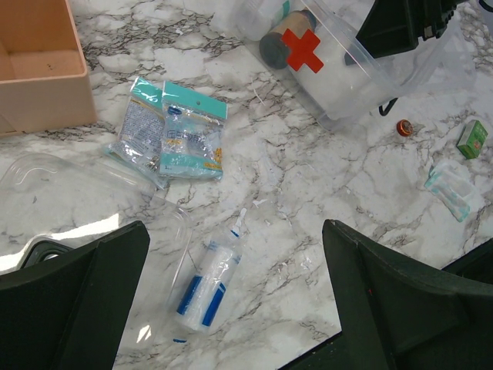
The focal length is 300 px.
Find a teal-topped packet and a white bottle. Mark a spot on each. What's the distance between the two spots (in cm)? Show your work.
Teal-topped packet: pixel (196, 116), depth ≈ 32.3 cm
White bottle: pixel (202, 297), depth ≈ 27.8 cm
Gap across the image ≈ 17.8 cm
Depth gap = 32.3 − 27.8 = 4.5 cm
Straight-line distance = √(gap across the image² + depth gap²) = √(17.8² + 4.5²) = 18.4 cm
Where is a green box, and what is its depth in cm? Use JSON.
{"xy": [474, 134], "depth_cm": 48.8}
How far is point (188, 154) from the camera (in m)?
0.306
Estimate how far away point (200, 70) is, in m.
0.356
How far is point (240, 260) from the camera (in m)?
0.328
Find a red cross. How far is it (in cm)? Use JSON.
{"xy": [303, 46], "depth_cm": 32.7}
